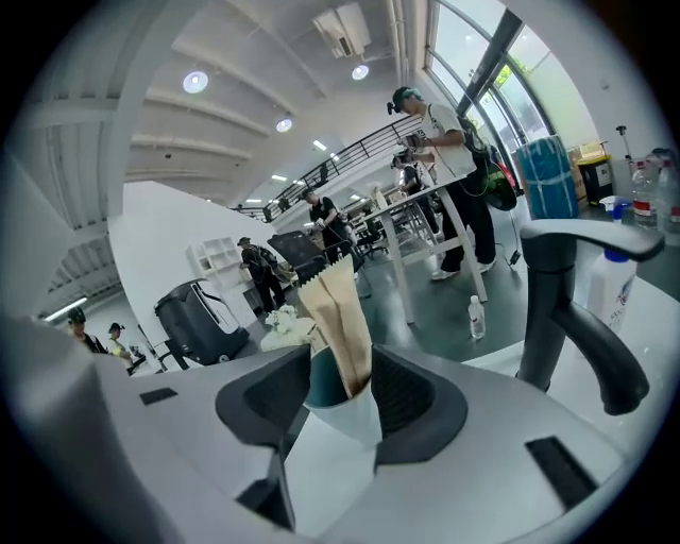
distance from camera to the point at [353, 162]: 4.67 m
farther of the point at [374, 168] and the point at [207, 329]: the point at [374, 168]
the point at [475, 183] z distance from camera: 0.80 m
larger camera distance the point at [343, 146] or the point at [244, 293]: the point at [343, 146]
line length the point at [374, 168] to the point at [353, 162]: 0.75 m
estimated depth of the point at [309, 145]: 4.96 m
